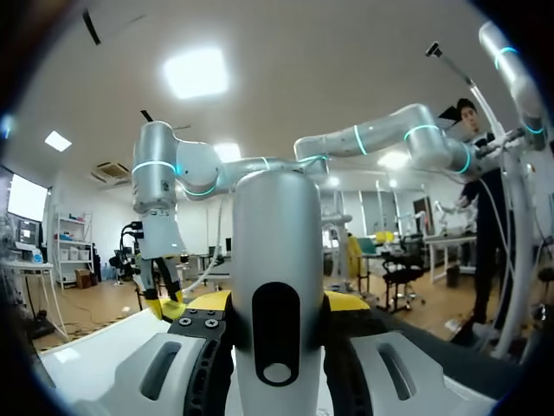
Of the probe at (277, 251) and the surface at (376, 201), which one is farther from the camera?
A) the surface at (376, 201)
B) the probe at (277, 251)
A
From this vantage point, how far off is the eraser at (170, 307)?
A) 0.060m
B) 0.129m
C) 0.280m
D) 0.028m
C
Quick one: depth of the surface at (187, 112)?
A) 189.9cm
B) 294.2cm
A
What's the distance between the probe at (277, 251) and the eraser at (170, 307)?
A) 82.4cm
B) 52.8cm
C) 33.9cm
C
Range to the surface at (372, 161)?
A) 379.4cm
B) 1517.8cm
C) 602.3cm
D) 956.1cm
A
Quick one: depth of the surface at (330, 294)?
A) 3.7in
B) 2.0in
A
